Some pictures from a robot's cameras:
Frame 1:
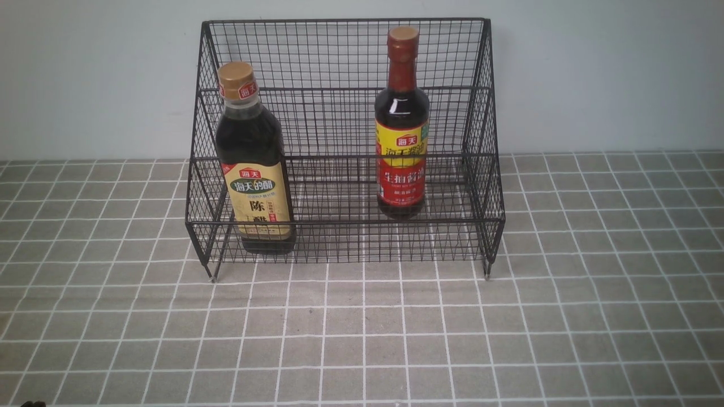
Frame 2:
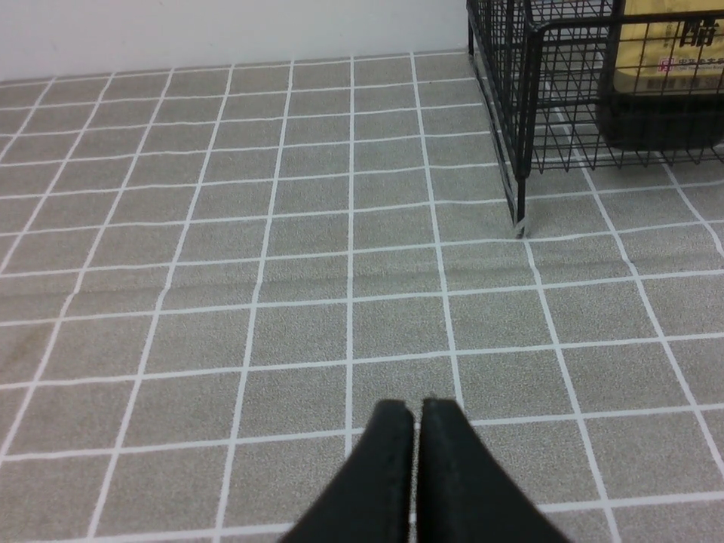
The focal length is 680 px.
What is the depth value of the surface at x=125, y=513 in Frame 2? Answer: 26.9 centimetres
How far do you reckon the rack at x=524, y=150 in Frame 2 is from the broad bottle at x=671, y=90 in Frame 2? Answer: 7.6 centimetres
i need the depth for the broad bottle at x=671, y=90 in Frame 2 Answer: 32.8 centimetres
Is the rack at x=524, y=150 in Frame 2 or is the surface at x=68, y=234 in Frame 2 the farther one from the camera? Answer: the surface at x=68, y=234 in Frame 2
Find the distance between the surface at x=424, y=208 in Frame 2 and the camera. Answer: 40.3 centimetres
